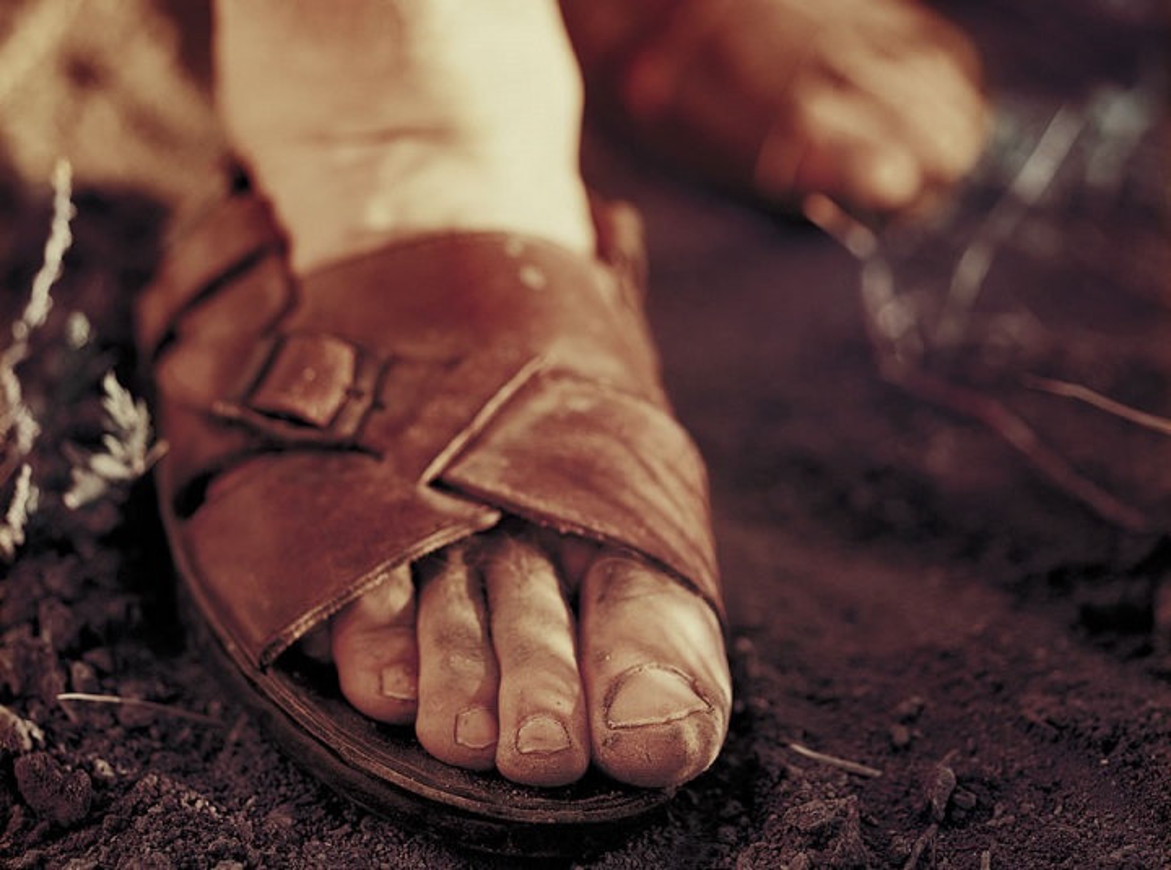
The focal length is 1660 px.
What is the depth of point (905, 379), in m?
0.448
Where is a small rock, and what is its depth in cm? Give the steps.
Location: (52, 789)
Opposite edges: (17, 761), (85, 813)
Span in the image = sqrt((85 - 17)^2 + (813 - 761)^2) = 86 px
Physical span: about 1.5 cm
Distance from the camera = focal length * physical span / span in the image = 1660 * 1.5 / 86 = 29.0 cm
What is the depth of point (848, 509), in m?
0.402
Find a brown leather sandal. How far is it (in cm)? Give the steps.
Location: (405, 469)
Opposite edges: (254, 195), (513, 849)
Span in the image = sqrt((513 - 254)^2 + (849 - 195)^2) = 703 px
Physical span: about 13.2 cm
Distance from the camera = focal length * physical span / span in the image = 1660 * 13.2 / 703 = 31.2 cm
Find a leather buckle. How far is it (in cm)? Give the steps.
Location: (309, 391)
Opposite edges: (218, 413), (379, 369)
Span in the image = sqrt((379 - 218)^2 + (413 - 369)^2) = 167 px
Physical span: about 3.2 cm
Distance from the camera = focal length * physical span / span in the image = 1660 * 3.2 / 167 = 31.8 cm
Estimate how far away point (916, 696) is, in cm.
32.4
